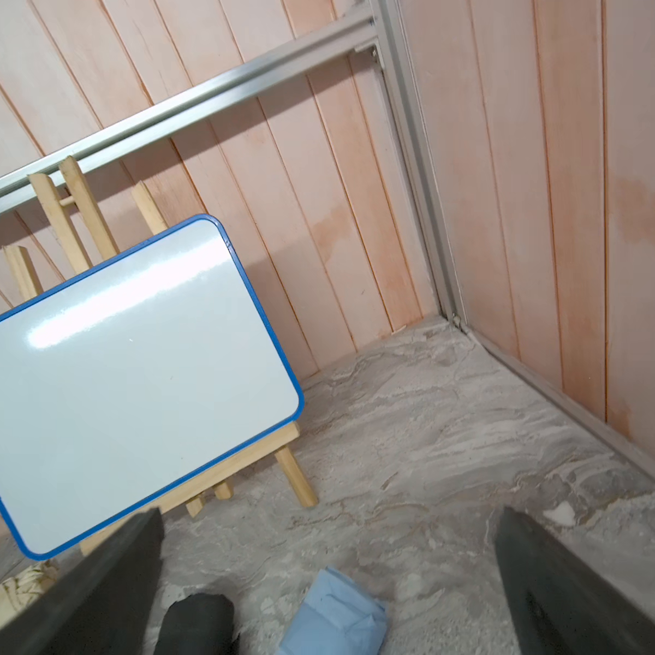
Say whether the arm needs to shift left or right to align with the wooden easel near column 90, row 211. left
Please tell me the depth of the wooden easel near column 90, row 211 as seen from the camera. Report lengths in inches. 13.8
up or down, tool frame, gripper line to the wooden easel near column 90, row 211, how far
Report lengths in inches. up 0.8
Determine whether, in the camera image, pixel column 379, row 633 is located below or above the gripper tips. below
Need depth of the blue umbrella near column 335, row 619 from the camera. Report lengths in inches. 9.8
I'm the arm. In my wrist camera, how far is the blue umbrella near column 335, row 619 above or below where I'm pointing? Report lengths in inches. down 7.6
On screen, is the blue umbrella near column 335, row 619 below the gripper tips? yes
